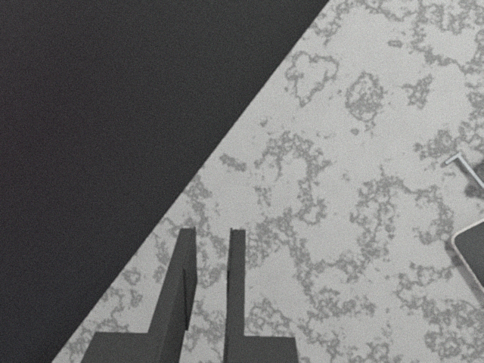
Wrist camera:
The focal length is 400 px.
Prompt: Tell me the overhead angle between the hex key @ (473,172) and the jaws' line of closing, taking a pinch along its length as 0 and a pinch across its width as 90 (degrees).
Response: 54°

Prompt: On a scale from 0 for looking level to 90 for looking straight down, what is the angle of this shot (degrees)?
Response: 71°

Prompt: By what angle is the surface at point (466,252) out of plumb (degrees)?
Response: 90°

